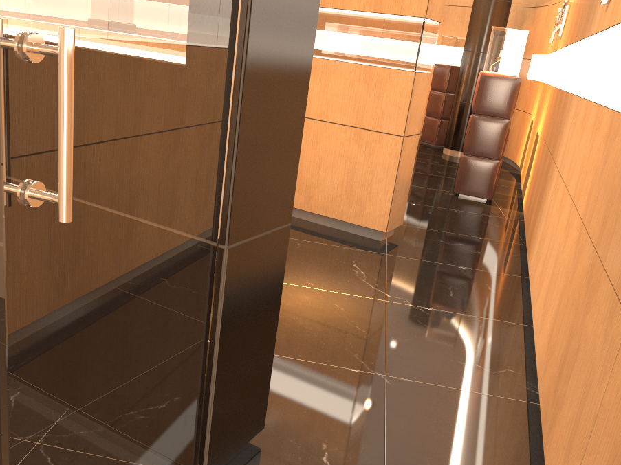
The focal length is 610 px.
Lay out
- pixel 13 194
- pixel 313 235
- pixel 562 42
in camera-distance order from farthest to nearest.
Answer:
1. pixel 562 42
2. pixel 313 235
3. pixel 13 194

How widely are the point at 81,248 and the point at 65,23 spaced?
0.43 metres

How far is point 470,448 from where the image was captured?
2.63 m

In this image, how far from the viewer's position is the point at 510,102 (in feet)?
23.5

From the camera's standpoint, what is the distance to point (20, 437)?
45.2 inches

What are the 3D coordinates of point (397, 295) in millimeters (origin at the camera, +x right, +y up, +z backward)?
(599, -435, -4197)

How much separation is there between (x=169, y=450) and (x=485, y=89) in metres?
6.33

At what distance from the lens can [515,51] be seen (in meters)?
7.04

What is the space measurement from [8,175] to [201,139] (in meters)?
0.68

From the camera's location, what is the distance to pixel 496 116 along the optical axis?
7.24 metres

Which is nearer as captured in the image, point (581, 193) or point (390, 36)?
point (581, 193)

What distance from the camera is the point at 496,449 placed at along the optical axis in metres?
2.65

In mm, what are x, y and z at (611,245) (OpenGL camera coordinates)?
(1057, -46, -2174)

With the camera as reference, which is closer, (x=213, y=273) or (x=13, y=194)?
(x=13, y=194)

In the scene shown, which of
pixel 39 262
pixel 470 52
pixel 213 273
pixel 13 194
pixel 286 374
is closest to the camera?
pixel 13 194

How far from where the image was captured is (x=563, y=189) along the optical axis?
12.6ft

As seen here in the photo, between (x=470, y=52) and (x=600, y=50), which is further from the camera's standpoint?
(x=470, y=52)

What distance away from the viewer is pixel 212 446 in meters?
2.11

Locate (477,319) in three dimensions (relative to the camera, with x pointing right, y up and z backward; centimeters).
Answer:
(109, -57, -400)

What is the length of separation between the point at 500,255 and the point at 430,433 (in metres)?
3.05

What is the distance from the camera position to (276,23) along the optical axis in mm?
1795

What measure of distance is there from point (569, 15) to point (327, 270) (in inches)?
176

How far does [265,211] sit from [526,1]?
401 inches
